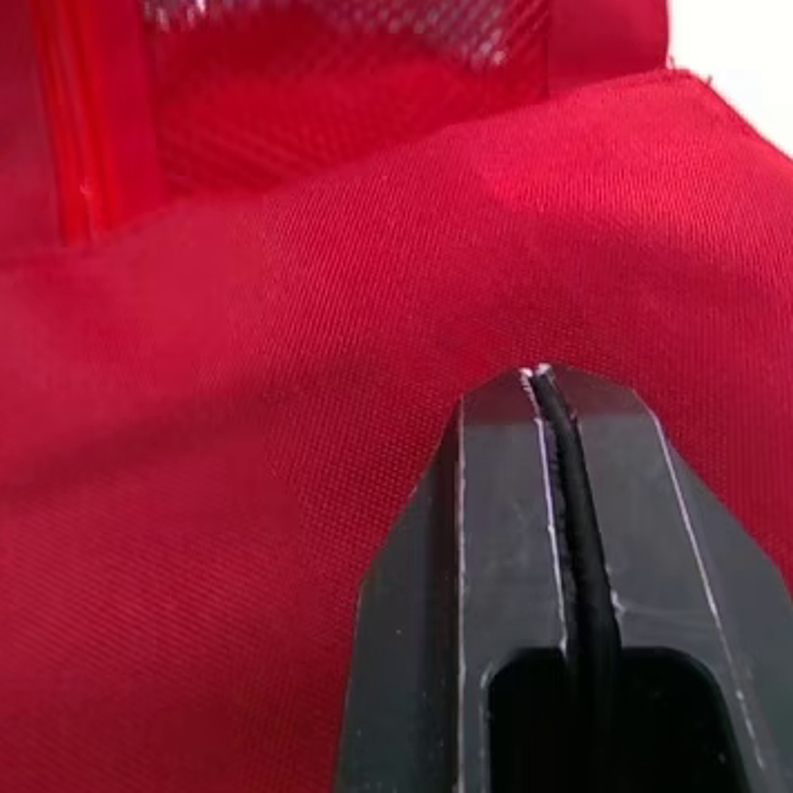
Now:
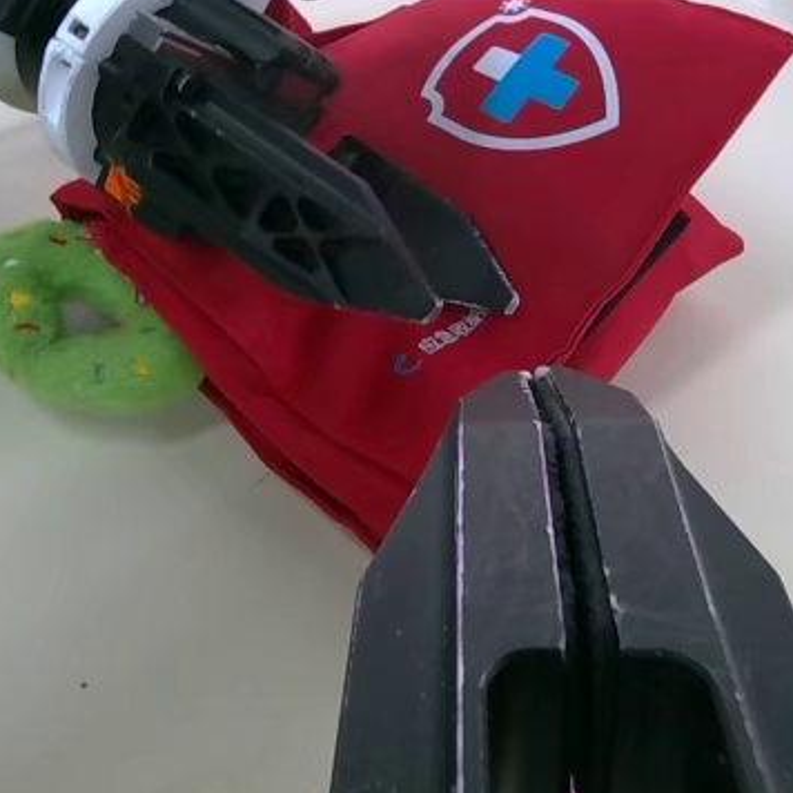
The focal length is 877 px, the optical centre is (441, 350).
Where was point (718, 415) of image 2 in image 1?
out of view
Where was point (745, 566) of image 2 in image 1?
on the gripper
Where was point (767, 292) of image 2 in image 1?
out of view
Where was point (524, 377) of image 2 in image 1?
on the gripper
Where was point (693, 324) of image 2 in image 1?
out of view
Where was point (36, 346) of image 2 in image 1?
out of view
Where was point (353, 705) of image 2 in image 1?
on the gripper
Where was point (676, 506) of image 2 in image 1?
on the gripper
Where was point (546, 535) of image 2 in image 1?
on the gripper
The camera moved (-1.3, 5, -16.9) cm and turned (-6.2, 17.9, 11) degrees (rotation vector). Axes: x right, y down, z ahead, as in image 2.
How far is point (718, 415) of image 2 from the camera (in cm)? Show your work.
Same point in image 1: out of view, so can't triangulate
Depth by eye: about 27.9 cm
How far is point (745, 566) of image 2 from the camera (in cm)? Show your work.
Same point in image 1: it moves with the camera, so can't triangulate
Depth by eye: about 6.4 cm
